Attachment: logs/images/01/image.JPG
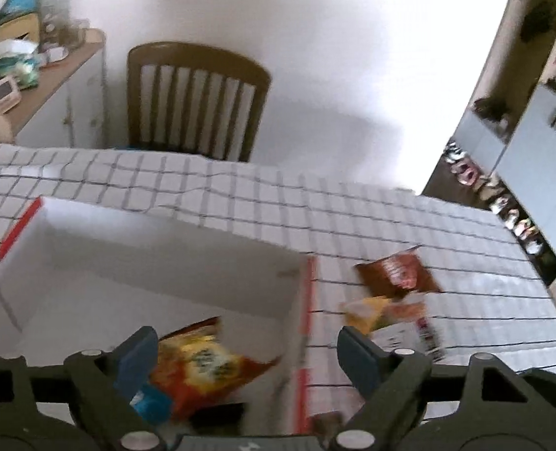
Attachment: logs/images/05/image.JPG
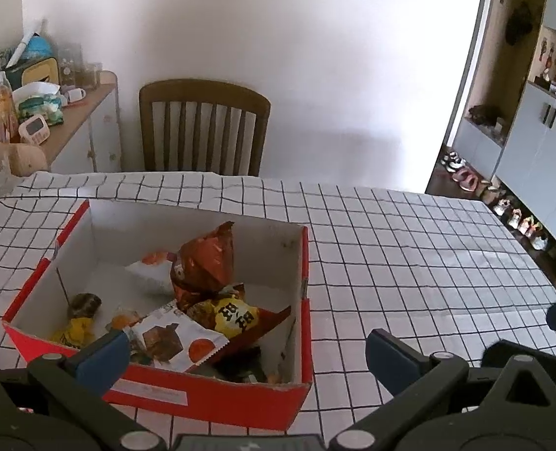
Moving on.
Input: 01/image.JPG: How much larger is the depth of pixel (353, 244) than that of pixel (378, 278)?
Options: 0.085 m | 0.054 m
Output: 0.085 m
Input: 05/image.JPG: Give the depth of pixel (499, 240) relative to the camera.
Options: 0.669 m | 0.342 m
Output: 0.669 m
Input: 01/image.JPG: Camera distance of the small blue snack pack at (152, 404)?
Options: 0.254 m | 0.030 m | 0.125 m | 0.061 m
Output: 0.254 m
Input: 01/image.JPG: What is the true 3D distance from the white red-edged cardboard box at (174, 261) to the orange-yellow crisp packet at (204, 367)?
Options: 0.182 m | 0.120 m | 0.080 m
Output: 0.120 m
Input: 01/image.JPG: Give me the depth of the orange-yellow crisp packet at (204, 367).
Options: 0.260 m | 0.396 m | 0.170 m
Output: 0.260 m
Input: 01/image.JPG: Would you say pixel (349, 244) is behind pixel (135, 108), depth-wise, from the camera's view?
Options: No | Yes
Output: No
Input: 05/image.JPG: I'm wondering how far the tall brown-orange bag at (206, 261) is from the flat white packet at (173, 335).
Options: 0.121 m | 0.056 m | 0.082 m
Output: 0.082 m
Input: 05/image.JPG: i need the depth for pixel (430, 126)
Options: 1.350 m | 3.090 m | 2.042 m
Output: 1.350 m
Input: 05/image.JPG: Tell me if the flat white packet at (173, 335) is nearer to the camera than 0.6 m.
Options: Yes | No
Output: Yes
